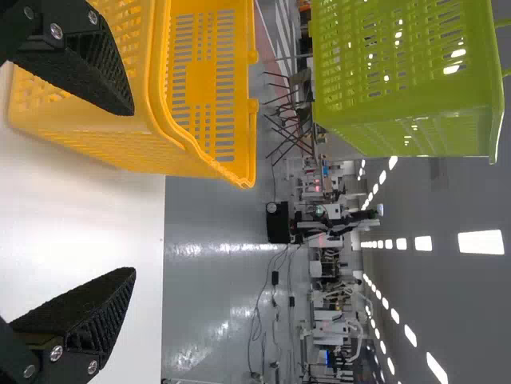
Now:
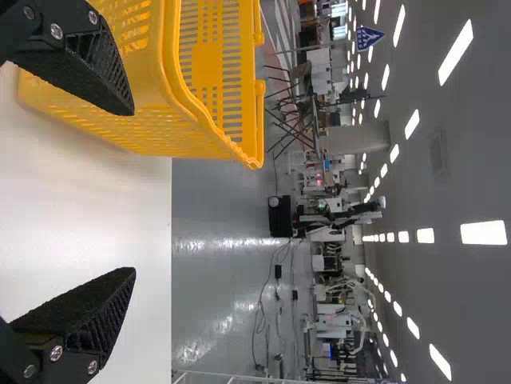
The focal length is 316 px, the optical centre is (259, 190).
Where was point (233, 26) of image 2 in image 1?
[227, 44]
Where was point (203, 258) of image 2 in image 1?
[199, 264]
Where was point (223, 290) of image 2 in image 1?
[220, 296]
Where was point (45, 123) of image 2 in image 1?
[35, 144]
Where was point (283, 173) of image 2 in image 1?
[281, 178]
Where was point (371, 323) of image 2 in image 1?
[369, 330]
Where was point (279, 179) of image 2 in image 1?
[277, 185]
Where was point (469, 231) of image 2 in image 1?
[466, 240]
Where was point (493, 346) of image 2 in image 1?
[489, 355]
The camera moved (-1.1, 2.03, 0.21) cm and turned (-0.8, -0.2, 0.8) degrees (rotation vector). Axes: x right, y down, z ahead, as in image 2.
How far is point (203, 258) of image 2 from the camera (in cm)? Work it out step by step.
In image 1: (199, 264)
Lens distortion: small
Corrected for the turn = (199, 264) rotated by (0.8, 0.2, -0.8) degrees = (201, 260)
Parallax in x = 201 − 203 = -2 px, too small to triangulate
Depth ≈ 233.8 cm
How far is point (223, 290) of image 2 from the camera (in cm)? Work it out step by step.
In image 1: (220, 296)
Lens distortion: small
Corrected for the turn = (220, 296) rotated by (0.8, 0.2, -0.8) degrees = (223, 292)
Parallax in y = 292 − 290 = 2 px, too small to triangulate
Depth ≈ 268.0 cm
